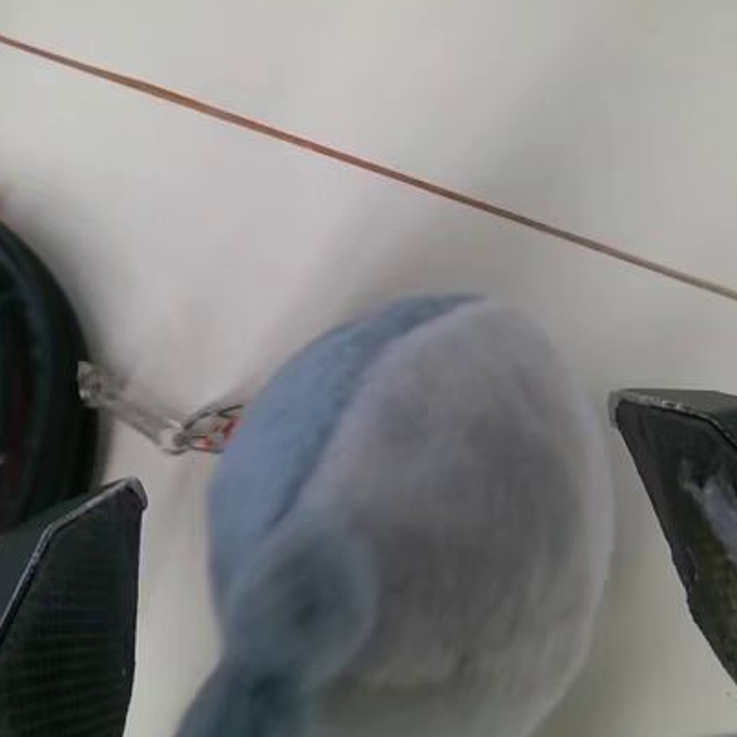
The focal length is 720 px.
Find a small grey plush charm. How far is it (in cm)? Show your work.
Position in the image: (411, 489)
Endpoints: (211, 529), (598, 598)
Size in the image = sqrt((598 - 211)^2 + (598 - 529)^2) = 393 px
Real size: about 6.0 cm
Distance = focal length * real size / size in the image = 720 * 6.0 / 393 = 11.0 cm
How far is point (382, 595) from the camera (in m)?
0.096
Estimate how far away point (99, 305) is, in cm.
18.9
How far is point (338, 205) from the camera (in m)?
0.199
